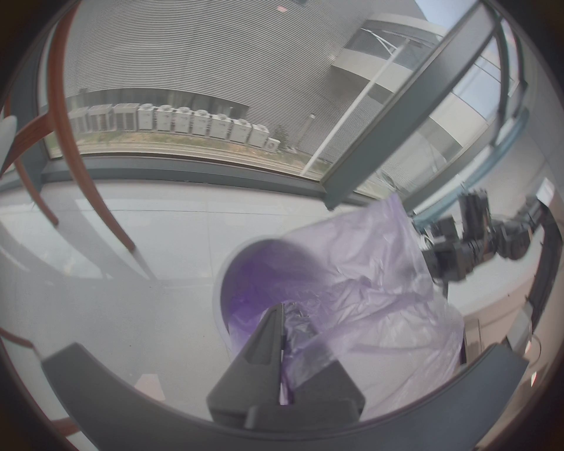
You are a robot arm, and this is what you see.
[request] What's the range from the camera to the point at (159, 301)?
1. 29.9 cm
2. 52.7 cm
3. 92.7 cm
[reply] 1
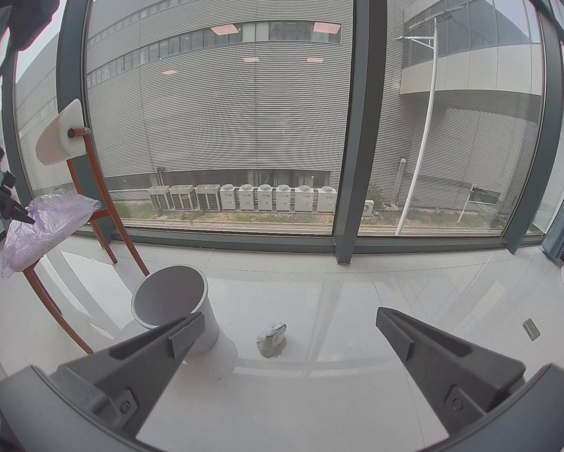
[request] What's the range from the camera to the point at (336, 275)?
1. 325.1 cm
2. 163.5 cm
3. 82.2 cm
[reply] 3
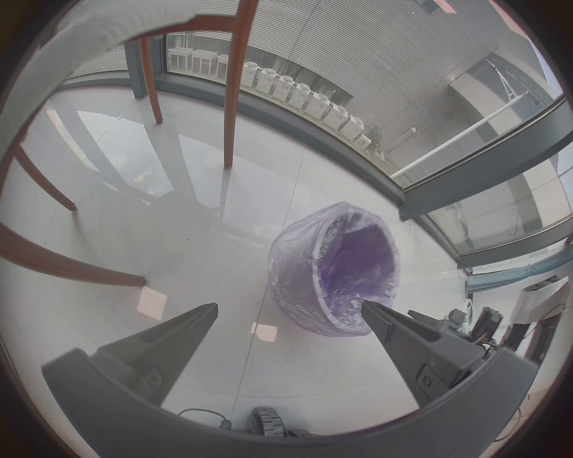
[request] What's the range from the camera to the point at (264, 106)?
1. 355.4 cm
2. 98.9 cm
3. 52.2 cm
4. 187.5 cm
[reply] 3
